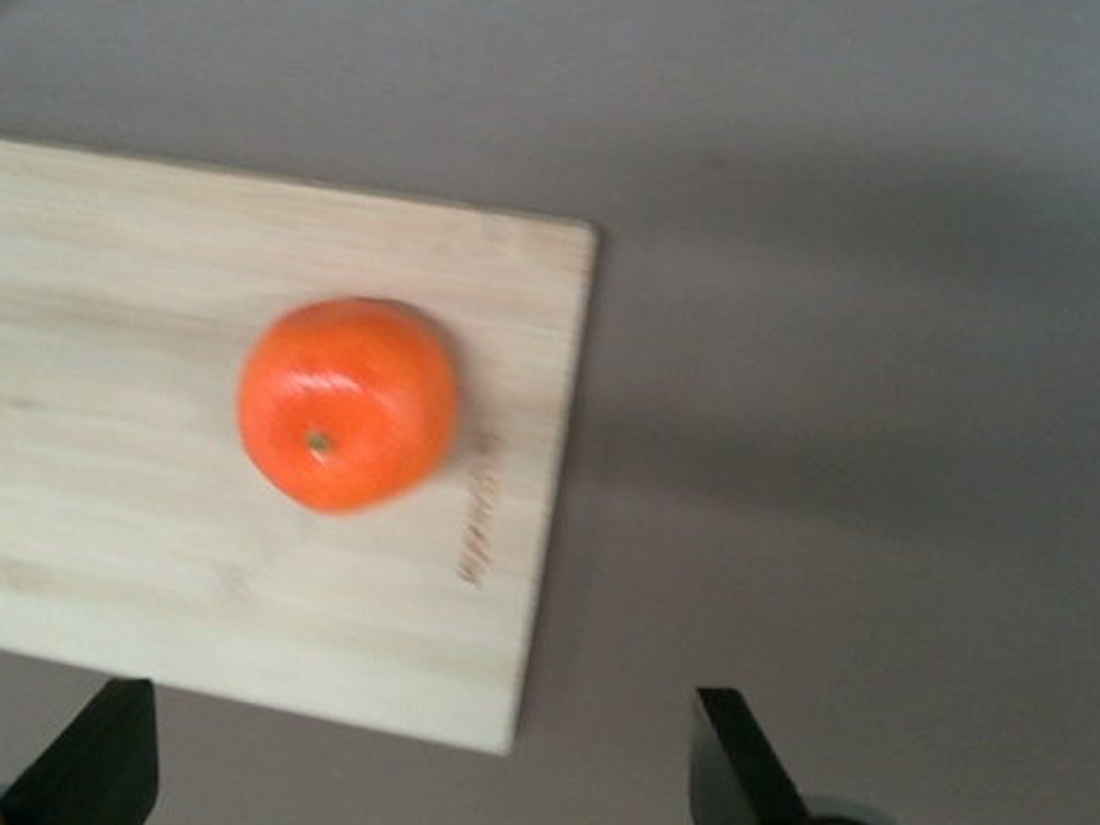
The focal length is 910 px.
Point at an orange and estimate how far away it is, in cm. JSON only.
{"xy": [346, 412], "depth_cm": 29.7}
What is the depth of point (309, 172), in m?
0.34
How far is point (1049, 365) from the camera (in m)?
0.33
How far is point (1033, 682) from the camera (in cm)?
37.4
